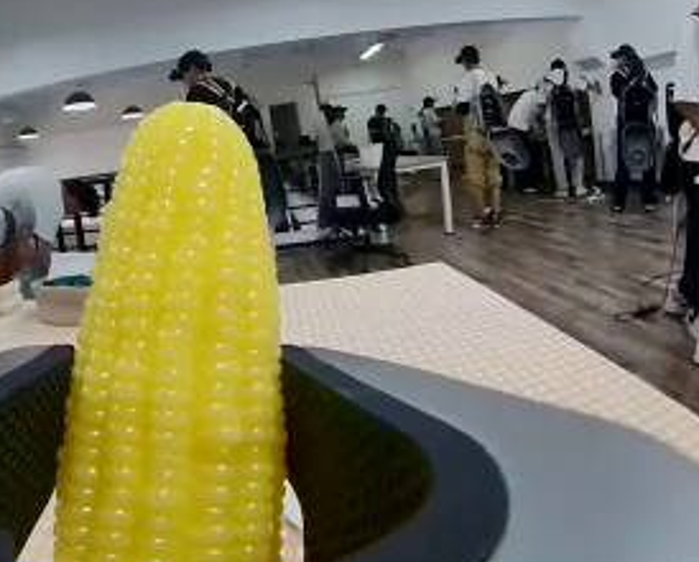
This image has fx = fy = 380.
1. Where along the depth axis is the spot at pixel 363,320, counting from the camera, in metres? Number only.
0.780
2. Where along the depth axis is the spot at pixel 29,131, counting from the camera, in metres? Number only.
3.390
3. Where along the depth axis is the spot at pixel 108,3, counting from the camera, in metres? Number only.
2.629
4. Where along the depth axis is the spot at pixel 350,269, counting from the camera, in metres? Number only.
3.293
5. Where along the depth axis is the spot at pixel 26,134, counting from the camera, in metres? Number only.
3.390
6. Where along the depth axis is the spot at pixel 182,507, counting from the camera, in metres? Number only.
0.081
